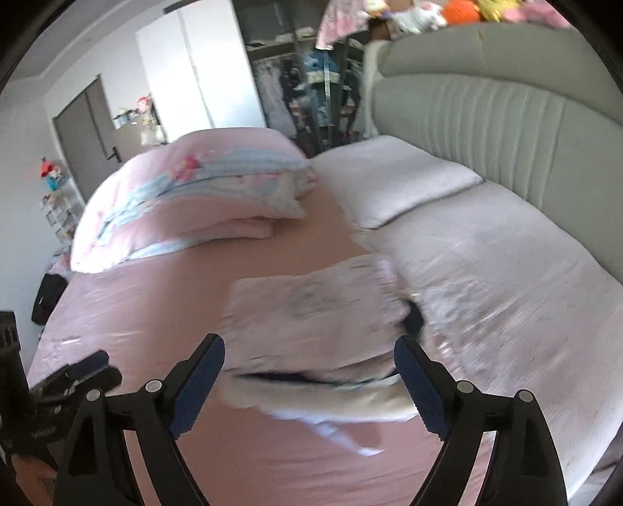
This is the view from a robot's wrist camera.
Tell me how far into the scene the point at (422, 247) sits, measured from the camera. I need it in cm. Round it.
=> 45 cm
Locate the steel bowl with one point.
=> no steel bowl visible
Tell me how far into the scene the point at (375, 330) sits, measured from the camera. I need it in cm. Round it.
=> 20 cm
Give a pixel on a folded pink printed garment, and its distance along the optical axis in cm.
=> (312, 311), 23 cm
What's the depth of the ribbed grey-green padded headboard at (487, 117) in this frame? I need it in cm. Round it.
=> 43 cm
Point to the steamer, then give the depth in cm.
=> not found
